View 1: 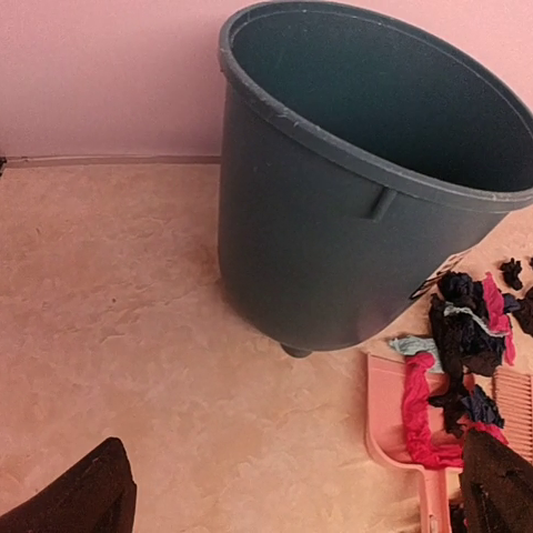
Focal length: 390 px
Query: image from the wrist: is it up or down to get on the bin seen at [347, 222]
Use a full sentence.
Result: In image space, the end effector points at the bin seen at [347, 222] after moving up.
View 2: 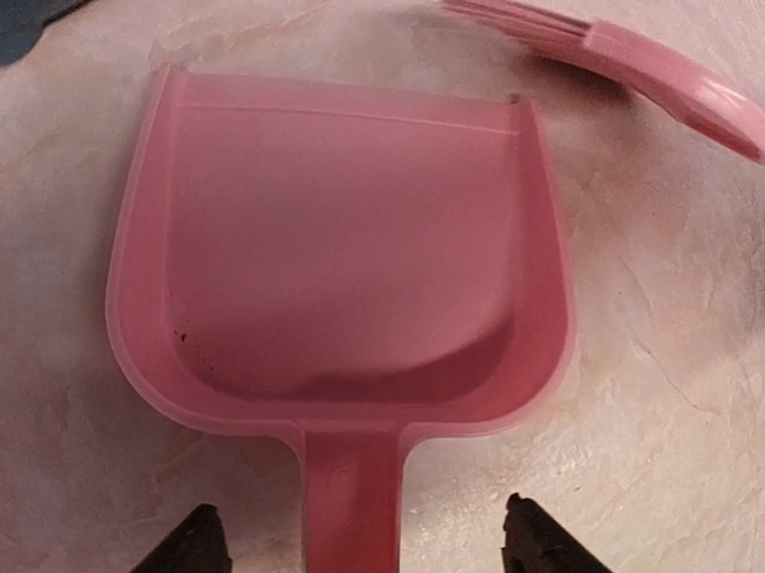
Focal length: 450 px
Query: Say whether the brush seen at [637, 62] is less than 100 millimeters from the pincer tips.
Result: Nope.
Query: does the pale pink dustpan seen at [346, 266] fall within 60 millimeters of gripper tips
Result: Nope.
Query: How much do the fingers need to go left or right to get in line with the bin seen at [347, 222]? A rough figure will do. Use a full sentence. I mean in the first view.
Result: The lateral offset of the bin seen at [347, 222] from the gripper fingertips is 28 millimeters to the right.
